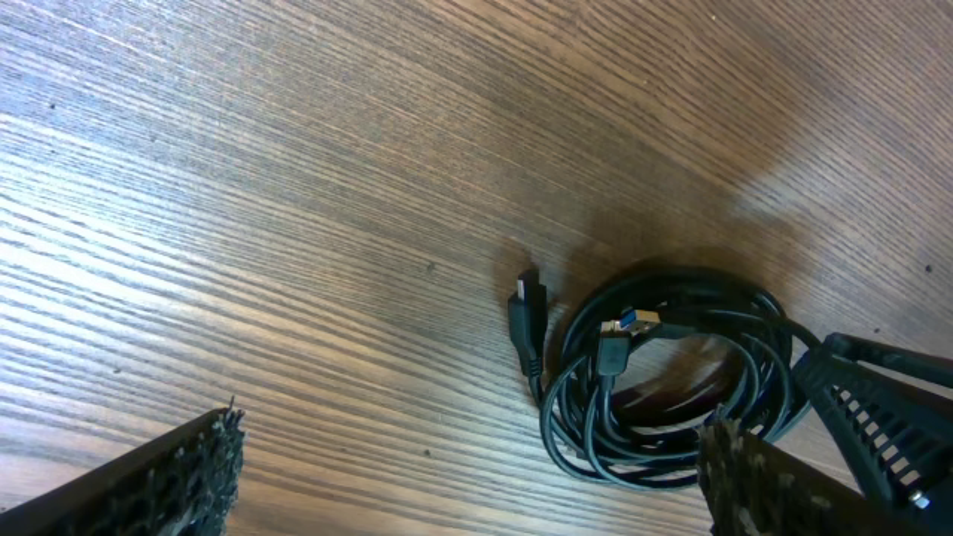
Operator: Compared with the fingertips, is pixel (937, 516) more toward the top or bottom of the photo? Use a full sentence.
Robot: Pixel (937, 516) is closer to the bottom edge than the fingertips.
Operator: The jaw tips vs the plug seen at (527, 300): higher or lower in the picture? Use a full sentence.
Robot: The jaw tips are lower in the picture.
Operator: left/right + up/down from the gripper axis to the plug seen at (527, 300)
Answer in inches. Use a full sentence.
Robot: The alignment correction needed for the plug seen at (527, 300) in the gripper's frame is 0.9 in right and 1.2 in down.
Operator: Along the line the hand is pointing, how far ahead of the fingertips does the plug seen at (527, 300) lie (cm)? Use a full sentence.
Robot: Counting only the direction the gripper points, the plug seen at (527, 300) is ahead of the jaw tips by 10.9 cm.
